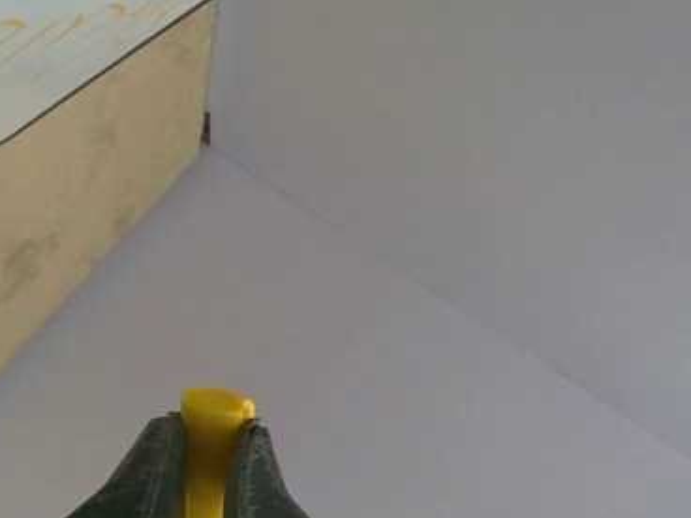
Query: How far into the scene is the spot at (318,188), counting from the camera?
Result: About 98.8 centimeters.
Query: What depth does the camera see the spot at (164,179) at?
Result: About 95.3 centimeters.
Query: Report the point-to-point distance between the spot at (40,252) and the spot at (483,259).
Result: About 47.9 centimeters.
